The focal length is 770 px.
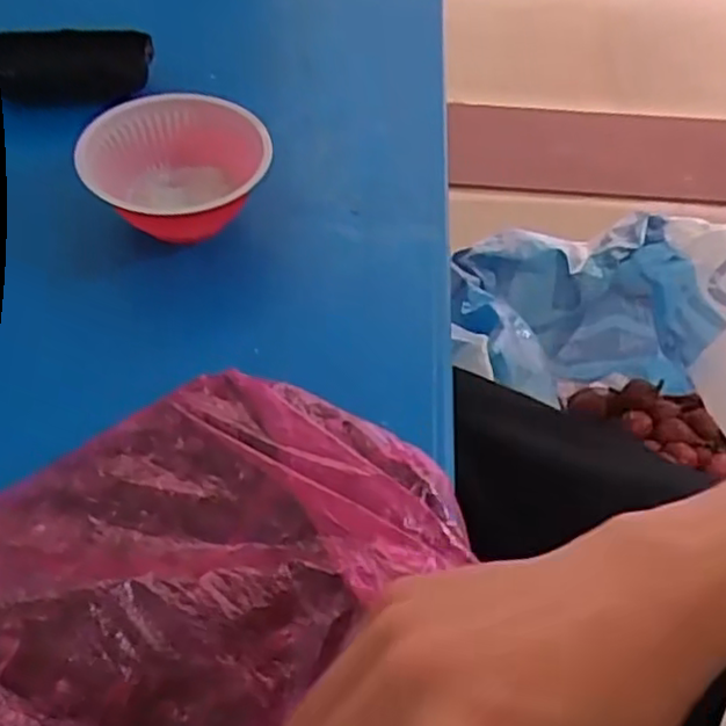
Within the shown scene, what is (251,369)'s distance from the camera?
1.397ft

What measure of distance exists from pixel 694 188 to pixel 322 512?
137.8 centimetres

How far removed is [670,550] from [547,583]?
1.68 inches

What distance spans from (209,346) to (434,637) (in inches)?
9.99

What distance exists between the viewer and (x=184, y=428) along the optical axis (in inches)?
12.87

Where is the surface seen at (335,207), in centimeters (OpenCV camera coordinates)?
(-1.6, -9.3, 46.2)

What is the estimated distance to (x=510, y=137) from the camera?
1.66m

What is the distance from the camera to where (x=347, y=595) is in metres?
0.29

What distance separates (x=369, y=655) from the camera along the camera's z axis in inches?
8.47

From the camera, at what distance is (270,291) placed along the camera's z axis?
428 millimetres

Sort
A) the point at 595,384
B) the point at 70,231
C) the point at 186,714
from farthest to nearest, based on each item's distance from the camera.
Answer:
the point at 595,384 > the point at 70,231 > the point at 186,714

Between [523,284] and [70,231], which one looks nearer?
[70,231]

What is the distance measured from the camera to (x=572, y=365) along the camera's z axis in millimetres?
1024

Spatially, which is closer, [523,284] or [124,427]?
[124,427]

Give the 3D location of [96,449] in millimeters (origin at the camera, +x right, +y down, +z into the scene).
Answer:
(-111, 36, 323)

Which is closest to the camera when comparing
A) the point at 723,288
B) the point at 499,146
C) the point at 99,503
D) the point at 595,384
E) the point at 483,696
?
the point at 483,696

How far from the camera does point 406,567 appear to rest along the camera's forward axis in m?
0.30

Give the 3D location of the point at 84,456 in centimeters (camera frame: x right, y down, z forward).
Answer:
(-11.6, 3.9, 32.1)

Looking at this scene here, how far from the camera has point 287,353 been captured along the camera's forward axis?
0.42 meters

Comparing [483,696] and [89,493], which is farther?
[89,493]

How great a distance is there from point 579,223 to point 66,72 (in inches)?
44.98

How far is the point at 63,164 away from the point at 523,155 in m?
1.40

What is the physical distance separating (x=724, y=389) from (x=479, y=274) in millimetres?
298
